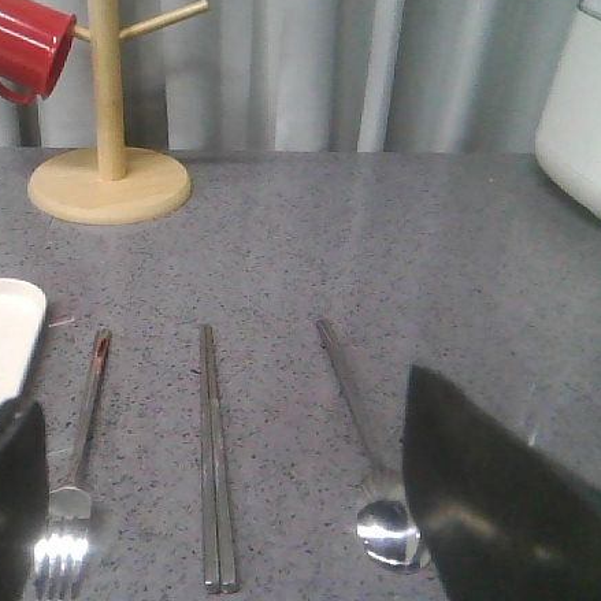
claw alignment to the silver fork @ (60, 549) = left: 75 mm and down: 162 mm
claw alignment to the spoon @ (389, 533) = right: 78 mm and down: 164 mm
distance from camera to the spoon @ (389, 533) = 321 mm
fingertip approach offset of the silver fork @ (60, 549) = 143 mm
